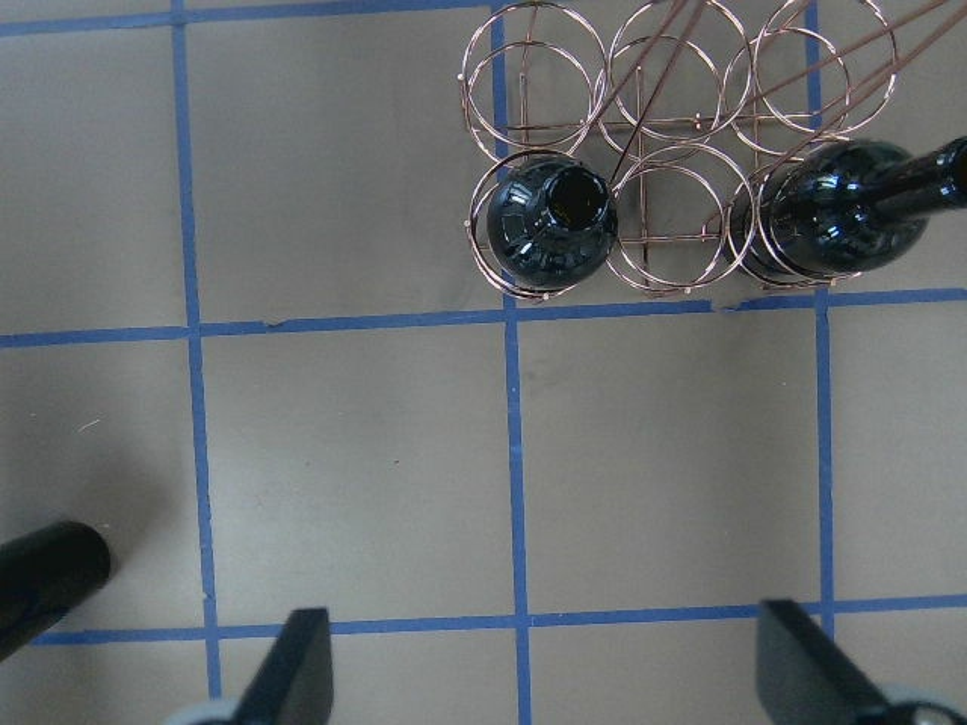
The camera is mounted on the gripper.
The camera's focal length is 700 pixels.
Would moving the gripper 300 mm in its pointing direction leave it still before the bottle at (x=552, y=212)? No
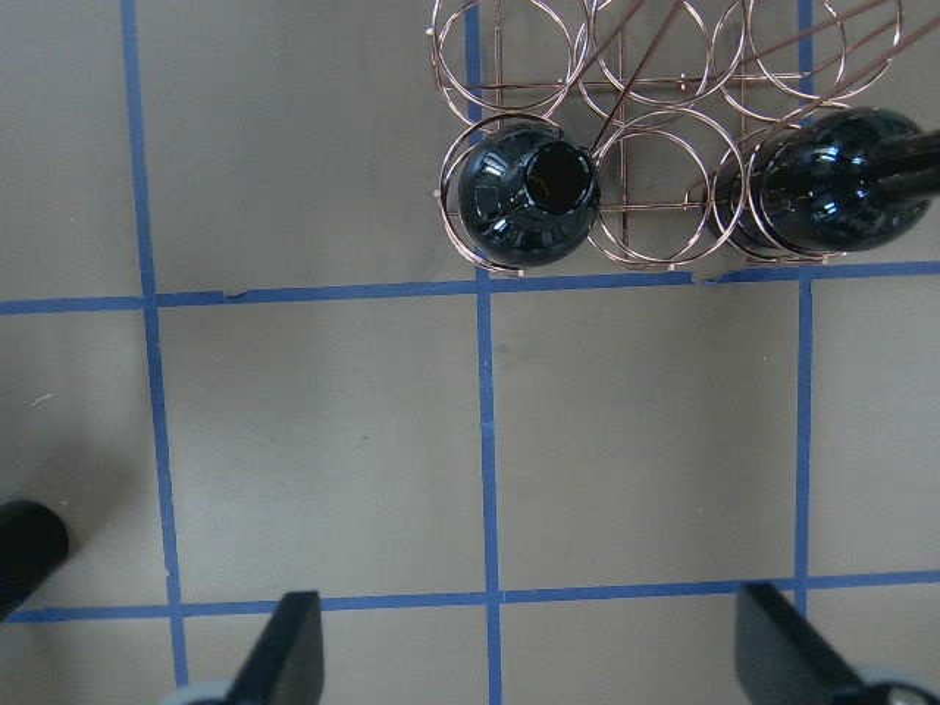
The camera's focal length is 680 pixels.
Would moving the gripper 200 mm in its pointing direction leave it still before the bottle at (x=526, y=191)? No
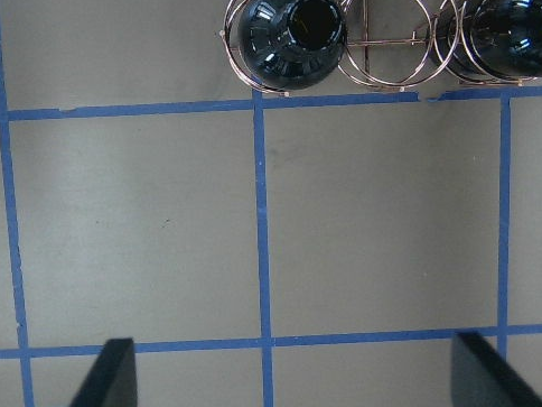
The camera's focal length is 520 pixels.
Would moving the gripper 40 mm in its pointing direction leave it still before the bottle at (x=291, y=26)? Yes
